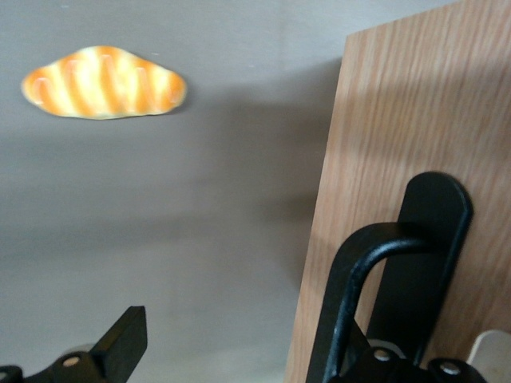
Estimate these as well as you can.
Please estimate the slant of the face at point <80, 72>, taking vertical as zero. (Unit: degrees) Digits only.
77
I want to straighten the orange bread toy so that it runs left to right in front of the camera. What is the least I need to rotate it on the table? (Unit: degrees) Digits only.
2
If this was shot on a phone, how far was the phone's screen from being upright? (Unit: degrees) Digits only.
67
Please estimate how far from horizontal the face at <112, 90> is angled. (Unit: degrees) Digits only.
9
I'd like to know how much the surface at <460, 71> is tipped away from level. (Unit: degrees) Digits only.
88
